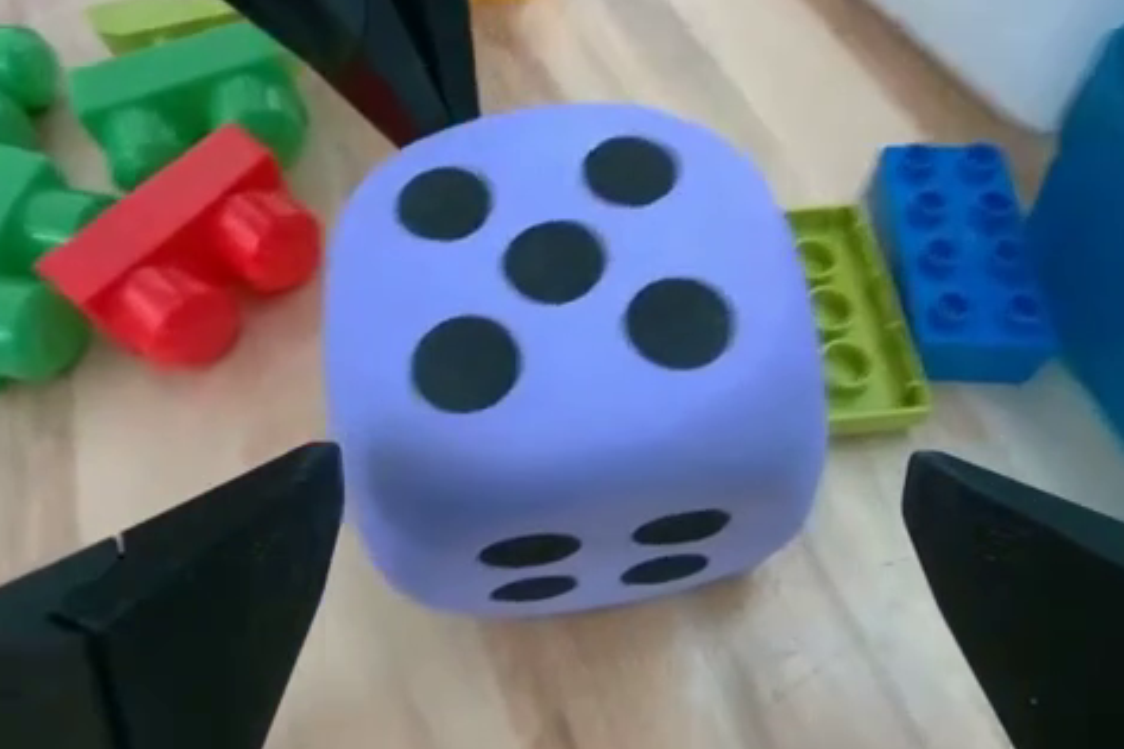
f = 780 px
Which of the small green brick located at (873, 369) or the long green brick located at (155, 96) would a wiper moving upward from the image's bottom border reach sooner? The small green brick
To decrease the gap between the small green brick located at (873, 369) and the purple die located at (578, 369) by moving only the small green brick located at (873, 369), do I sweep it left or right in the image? Left
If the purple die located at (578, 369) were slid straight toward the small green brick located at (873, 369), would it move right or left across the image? Right
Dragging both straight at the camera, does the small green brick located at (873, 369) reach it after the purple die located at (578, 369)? Yes
